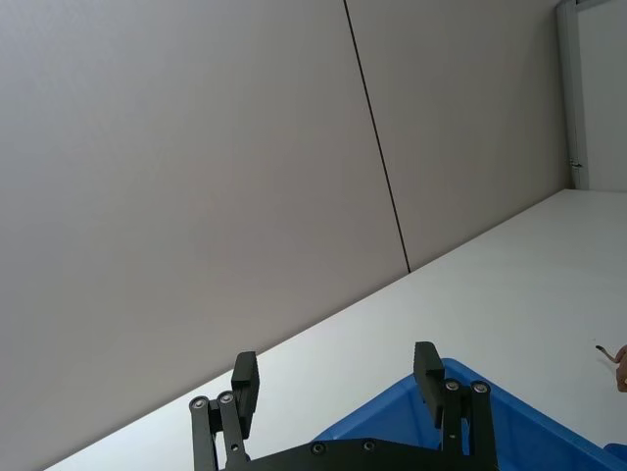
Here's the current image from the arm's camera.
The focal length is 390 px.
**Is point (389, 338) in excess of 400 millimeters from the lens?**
Yes

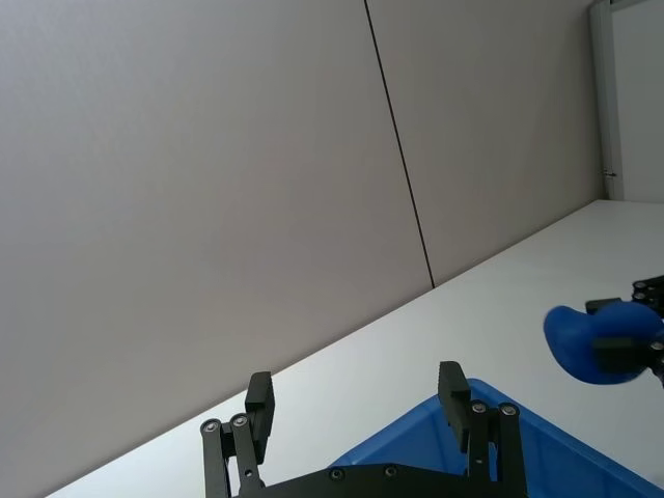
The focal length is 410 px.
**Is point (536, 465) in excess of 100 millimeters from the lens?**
Yes

